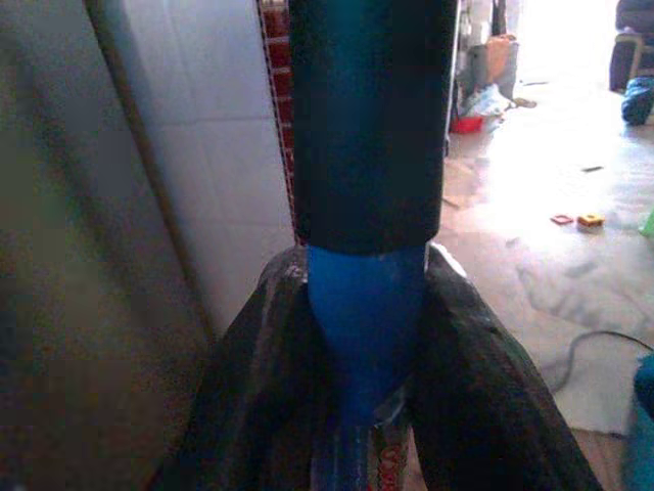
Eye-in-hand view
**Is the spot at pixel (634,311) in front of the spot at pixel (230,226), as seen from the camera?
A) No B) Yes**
A) No

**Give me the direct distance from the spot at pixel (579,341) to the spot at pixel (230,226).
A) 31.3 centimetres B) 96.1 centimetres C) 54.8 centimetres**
B) 96.1 centimetres

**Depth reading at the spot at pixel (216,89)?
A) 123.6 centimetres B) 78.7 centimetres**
B) 78.7 centimetres

